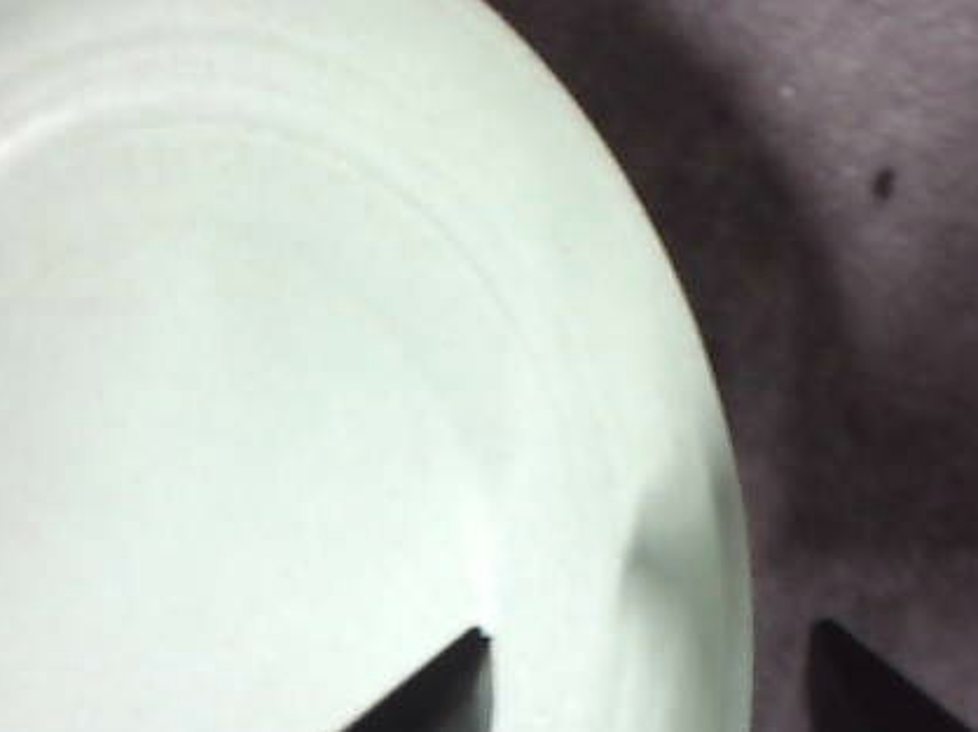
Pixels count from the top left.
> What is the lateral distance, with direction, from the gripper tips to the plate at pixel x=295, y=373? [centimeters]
left: 5.4
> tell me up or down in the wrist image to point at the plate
up
